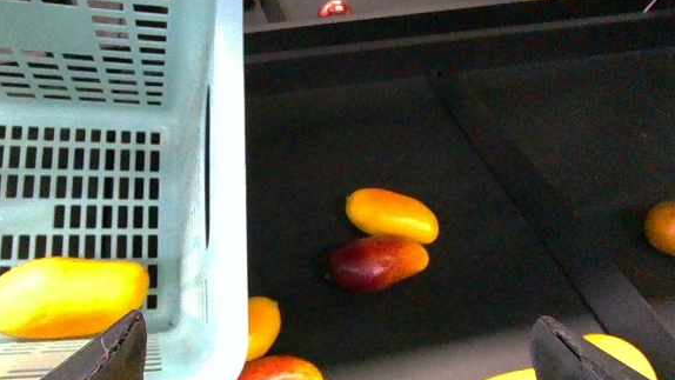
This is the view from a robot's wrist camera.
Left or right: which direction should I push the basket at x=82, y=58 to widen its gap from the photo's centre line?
left

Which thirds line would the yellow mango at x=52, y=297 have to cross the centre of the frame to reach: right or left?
right

